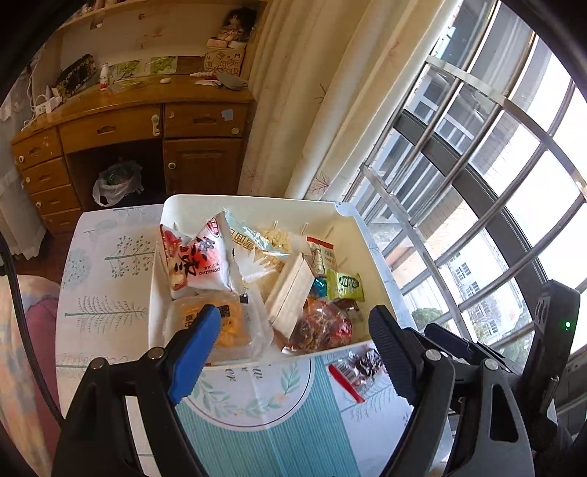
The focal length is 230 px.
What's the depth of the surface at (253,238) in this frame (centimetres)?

30.7

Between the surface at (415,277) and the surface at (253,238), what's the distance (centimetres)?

41.1

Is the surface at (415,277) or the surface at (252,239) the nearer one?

surface at (252,239)

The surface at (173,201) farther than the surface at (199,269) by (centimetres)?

8.2

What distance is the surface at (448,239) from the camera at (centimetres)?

41.2

